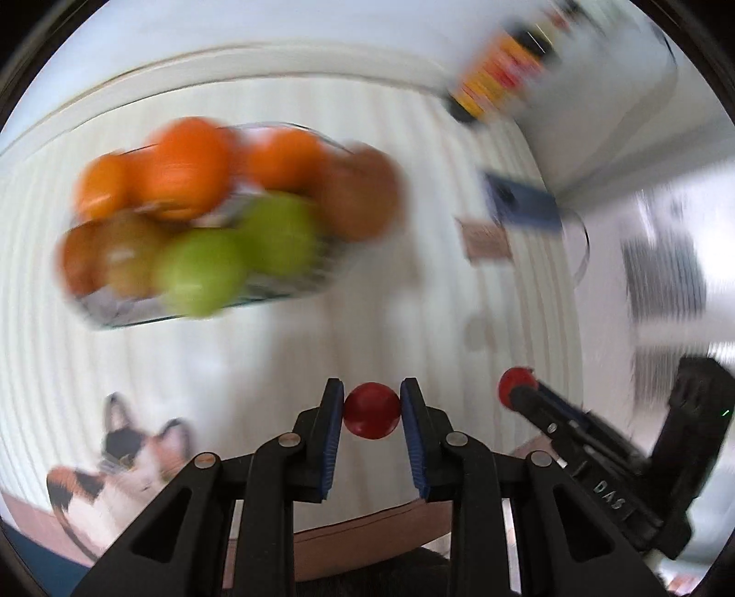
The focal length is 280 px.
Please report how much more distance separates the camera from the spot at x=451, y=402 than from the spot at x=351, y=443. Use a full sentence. The spot at x=451, y=402 sits deeper in the scene than the spot at x=351, y=443, by 3.7 cm.
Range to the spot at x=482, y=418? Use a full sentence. The z-distance from the camera to the spot at x=482, y=418 is 27.6 cm.
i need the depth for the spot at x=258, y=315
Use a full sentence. The estimated depth of the spot at x=258, y=315 from the camera is 21.2 cm.
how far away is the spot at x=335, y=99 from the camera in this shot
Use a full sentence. From where the picture was taken, the spot at x=335, y=99 is about 25.4 cm away.
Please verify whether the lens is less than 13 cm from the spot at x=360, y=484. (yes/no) no
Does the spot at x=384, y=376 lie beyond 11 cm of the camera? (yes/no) yes
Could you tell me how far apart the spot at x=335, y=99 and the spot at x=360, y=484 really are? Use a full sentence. The direct distance between the spot at x=335, y=99 and the spot at x=360, y=484 works out to 40.4 cm.
